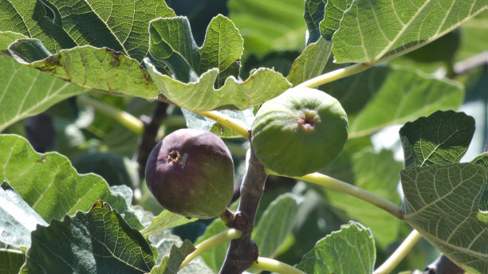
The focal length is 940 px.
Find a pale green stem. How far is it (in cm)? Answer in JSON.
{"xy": [349, 191], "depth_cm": 46.4}
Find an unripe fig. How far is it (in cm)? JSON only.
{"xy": [299, 131], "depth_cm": 41.4}
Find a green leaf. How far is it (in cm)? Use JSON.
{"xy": [93, 69], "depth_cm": 43.0}
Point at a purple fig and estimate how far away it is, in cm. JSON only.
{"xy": [191, 174], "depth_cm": 43.2}
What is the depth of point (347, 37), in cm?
45.4
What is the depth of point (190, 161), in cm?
43.5
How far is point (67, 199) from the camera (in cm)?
53.3
